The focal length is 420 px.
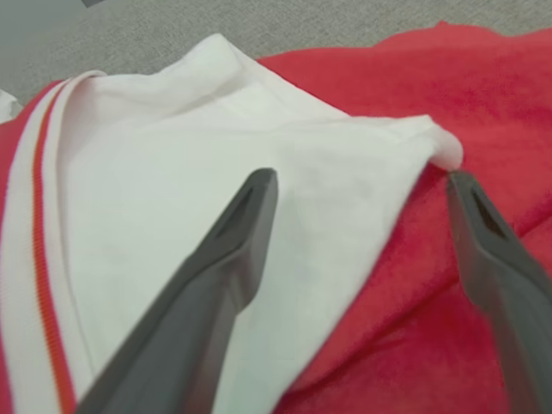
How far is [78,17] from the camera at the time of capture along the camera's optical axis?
0.906 ft

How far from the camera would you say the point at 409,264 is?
100 millimetres

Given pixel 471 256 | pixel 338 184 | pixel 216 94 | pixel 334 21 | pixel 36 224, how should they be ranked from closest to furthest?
pixel 471 256 < pixel 338 184 < pixel 36 224 < pixel 216 94 < pixel 334 21

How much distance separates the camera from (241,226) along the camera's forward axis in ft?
0.292

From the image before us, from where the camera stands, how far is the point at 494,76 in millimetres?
121

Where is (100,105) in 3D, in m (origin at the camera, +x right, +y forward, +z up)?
(-0.063, 0.161, 0.037)

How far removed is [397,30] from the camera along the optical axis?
0.584ft

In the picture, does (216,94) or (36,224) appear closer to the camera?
(36,224)

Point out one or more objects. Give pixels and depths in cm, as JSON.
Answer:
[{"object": "white panel", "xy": [281, 149], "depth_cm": 12.3}]

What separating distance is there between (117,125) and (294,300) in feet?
0.313

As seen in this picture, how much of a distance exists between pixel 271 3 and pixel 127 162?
0.130 metres

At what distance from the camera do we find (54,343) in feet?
0.377

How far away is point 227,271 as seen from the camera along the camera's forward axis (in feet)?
0.265

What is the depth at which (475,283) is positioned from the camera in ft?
0.263

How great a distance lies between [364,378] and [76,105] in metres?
0.131

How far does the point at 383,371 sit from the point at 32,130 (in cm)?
13.2

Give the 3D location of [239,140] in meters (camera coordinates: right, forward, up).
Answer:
(-0.011, 0.133, 0.021)

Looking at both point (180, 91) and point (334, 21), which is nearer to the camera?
point (180, 91)
